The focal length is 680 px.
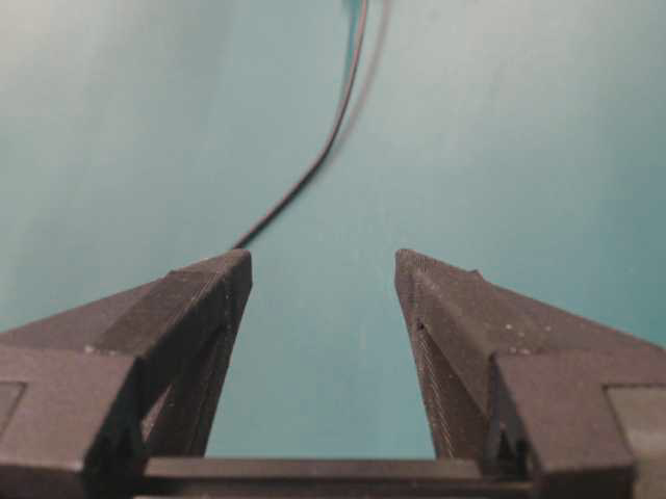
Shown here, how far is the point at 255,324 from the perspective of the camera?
30.2 centimetres

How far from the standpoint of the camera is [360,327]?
30.2 cm

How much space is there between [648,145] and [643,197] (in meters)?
0.038

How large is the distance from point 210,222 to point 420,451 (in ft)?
0.481

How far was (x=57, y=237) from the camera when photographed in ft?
1.063

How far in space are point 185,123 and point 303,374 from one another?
0.524ft

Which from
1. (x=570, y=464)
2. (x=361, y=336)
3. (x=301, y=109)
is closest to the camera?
(x=570, y=464)

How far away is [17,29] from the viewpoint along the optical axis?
0.404 meters

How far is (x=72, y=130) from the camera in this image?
14.23 inches

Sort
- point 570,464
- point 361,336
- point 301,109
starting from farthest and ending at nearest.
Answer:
1. point 301,109
2. point 361,336
3. point 570,464

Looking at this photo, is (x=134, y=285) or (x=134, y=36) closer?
(x=134, y=285)

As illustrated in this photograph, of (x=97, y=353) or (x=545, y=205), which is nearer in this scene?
(x=97, y=353)

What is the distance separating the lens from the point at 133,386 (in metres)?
0.075

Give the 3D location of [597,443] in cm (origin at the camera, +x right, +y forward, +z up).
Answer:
(2.6, 6.4, -1.8)

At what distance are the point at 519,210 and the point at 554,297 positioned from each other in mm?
51

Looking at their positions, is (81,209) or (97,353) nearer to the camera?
(97,353)

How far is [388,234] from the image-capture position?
0.331m

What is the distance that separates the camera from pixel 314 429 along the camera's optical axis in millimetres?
277

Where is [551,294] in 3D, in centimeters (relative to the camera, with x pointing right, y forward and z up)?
(10.4, 31.5, -1.7)

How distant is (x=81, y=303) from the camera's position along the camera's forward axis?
30.5cm

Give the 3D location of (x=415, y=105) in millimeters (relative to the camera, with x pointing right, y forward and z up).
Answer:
(49, 378, 86)

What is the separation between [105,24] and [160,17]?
3.3 cm
